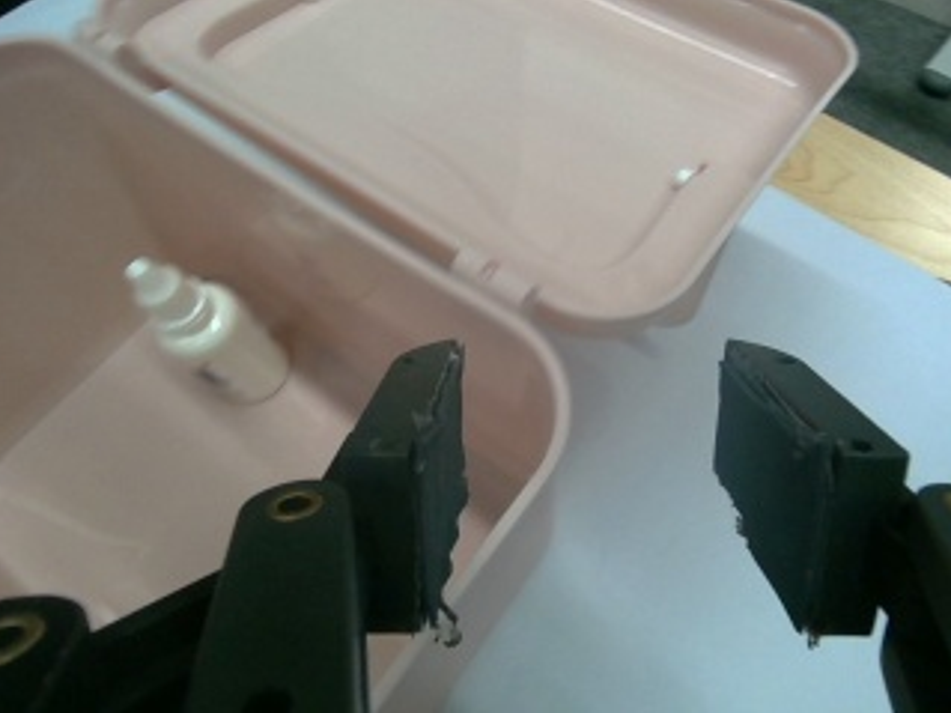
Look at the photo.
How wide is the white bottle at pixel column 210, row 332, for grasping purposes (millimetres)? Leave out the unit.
30
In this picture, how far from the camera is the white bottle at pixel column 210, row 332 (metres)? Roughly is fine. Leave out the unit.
0.23
